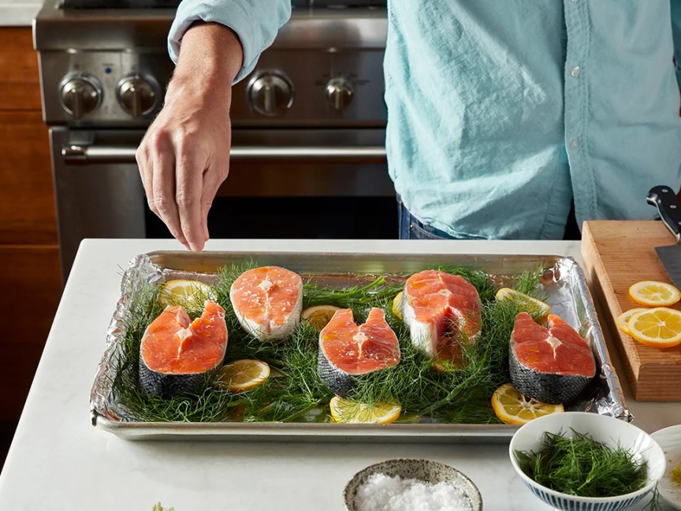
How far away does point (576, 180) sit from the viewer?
1416 mm

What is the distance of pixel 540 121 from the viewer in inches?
55.2

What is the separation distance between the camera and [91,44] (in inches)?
78.8

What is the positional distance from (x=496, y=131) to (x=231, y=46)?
0.46 m

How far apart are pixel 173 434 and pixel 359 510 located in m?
0.23

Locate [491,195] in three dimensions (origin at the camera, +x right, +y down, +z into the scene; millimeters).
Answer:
(228, -90, 1442)

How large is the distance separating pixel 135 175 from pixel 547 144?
104 cm

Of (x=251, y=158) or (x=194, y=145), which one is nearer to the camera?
(x=194, y=145)

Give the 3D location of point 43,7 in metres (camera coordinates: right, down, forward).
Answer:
(-0.63, -0.52, 2.02)

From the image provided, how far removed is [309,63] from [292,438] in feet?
4.04

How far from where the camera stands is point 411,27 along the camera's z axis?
1412 millimetres

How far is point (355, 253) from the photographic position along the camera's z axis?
1.30 m

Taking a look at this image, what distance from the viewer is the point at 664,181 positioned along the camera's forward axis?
150 centimetres

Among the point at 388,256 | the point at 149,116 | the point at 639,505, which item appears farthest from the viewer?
the point at 149,116

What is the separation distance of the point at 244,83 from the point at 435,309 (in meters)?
1.08

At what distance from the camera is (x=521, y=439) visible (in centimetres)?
90

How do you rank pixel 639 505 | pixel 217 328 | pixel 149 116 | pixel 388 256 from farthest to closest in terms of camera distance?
pixel 149 116, pixel 388 256, pixel 217 328, pixel 639 505

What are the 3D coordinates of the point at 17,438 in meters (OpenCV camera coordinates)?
(-0.33, 0.19, 0.99)

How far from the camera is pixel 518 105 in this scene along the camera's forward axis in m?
1.39

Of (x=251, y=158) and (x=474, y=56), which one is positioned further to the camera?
(x=251, y=158)

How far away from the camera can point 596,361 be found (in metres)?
1.07

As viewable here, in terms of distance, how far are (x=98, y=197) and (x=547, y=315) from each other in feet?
4.18

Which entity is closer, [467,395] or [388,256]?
[467,395]
